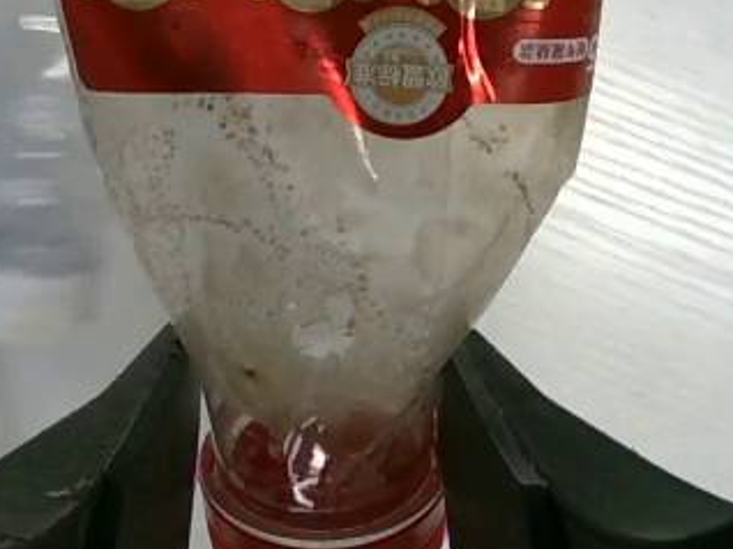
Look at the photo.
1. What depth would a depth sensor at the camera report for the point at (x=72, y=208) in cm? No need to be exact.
27
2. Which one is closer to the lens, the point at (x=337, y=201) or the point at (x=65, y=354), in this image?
point at (x=337, y=201)
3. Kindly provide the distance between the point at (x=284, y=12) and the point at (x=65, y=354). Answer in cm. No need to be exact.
20
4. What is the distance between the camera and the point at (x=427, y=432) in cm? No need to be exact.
13
